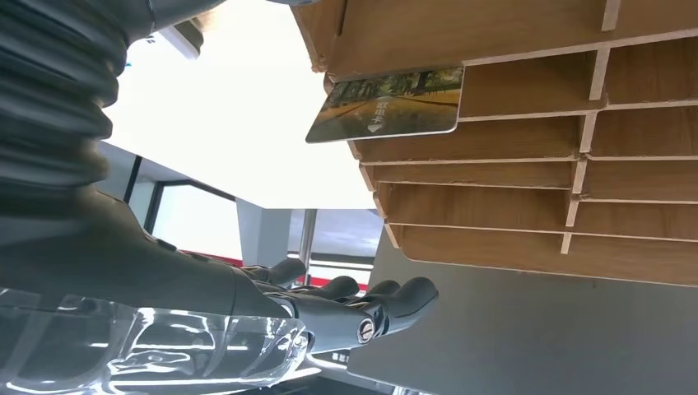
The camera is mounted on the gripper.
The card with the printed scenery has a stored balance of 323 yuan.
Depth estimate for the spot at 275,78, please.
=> 0.301 meters.
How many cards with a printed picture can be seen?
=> There is one card with a printed picture.
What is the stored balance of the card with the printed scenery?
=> 323 yuan
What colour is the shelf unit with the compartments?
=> Brown
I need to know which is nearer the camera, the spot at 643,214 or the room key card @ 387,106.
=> The room key card @ 387,106.
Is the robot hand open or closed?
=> Open
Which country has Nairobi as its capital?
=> Kenya
